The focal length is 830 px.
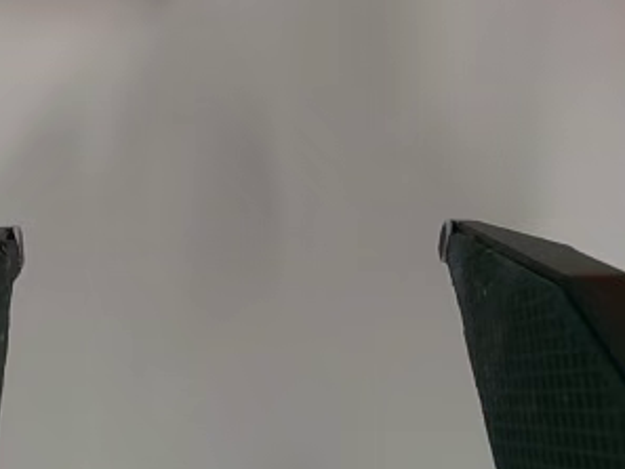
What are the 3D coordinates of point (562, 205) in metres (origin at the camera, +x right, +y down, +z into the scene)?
(0.044, -0.005, 0.155)

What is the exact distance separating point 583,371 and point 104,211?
9.8 cm

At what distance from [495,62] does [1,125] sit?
9.7cm

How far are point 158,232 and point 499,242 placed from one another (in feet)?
0.240

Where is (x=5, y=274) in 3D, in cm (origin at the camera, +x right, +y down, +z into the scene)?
(-3.5, 0.5, 9.3)

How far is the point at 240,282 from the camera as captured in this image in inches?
5.70

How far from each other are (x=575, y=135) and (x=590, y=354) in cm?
9.7

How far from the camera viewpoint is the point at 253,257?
148 millimetres

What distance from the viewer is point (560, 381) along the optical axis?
7.8 centimetres

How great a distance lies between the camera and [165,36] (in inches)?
6.47

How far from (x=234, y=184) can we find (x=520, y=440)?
3.17 inches

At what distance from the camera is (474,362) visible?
10.0 cm

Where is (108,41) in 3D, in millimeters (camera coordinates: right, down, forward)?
(-41, -39, 163)

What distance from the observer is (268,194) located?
0.503 ft

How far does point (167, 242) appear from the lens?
0.148m

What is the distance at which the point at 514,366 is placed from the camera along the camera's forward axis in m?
0.089

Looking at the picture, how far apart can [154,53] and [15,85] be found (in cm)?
2.8

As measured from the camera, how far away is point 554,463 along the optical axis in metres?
0.080
